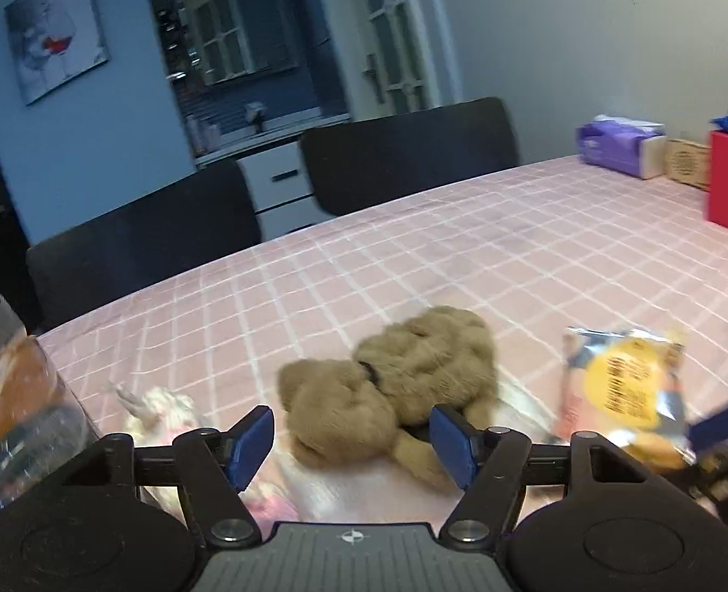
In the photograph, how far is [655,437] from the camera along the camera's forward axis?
0.480 ft

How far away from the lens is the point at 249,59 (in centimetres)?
198.1

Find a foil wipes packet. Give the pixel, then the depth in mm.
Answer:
(624, 383), 189 mm

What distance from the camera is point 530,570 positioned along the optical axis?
1.79 inches

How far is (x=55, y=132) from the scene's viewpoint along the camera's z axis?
127.8cm

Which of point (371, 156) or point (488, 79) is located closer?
point (371, 156)

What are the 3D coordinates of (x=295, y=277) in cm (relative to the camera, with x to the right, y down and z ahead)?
(-7.5, -2.1, 44.2)

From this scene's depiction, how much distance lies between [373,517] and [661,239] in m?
0.41

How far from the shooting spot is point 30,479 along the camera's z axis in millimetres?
71

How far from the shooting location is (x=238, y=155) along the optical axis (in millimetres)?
1765

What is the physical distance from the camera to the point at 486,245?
41.8cm

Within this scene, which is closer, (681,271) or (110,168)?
(681,271)

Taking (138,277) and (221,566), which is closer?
(221,566)

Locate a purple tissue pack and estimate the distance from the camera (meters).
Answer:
(619,149), 0.551 meters

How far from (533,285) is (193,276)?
0.42m

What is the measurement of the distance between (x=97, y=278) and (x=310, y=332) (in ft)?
1.39

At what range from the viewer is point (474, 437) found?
0.339 ft

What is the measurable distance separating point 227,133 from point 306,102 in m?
0.50

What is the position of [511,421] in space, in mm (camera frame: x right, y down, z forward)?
(85, 71, 212)
